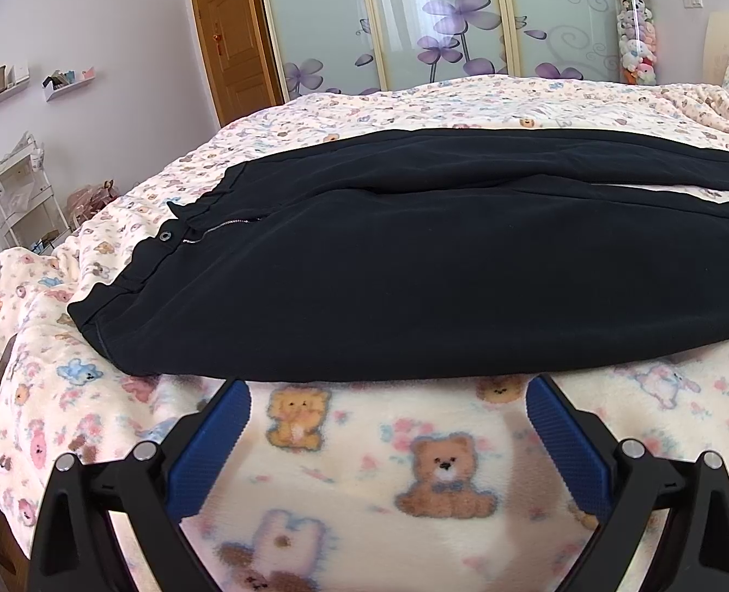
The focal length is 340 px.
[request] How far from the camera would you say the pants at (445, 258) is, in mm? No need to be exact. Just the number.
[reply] 195
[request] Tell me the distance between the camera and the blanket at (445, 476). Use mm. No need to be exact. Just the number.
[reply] 104
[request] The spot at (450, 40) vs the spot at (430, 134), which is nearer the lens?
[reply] spot at (430, 134)
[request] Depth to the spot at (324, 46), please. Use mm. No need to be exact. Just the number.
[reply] 1761
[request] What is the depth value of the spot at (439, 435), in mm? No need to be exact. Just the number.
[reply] 118
